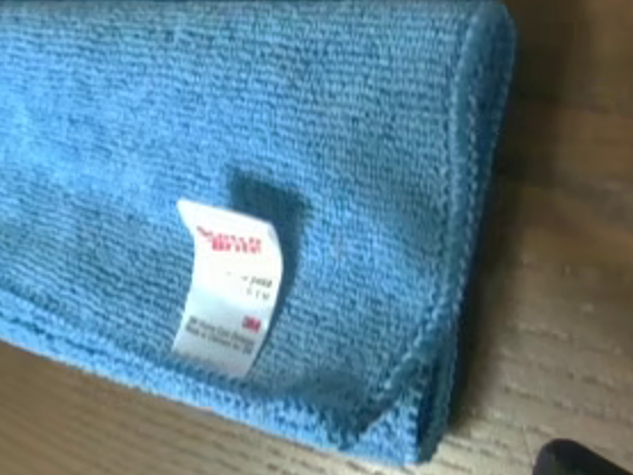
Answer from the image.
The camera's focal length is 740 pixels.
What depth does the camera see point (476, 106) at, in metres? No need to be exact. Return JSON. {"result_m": 0.12}
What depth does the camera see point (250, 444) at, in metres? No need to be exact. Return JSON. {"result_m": 0.17}
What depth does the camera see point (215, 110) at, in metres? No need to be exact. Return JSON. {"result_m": 0.15}
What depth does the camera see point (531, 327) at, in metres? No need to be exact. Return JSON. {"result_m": 0.14}
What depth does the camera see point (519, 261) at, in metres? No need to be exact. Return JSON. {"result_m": 0.14}
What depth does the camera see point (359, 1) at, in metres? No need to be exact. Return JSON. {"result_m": 0.14}
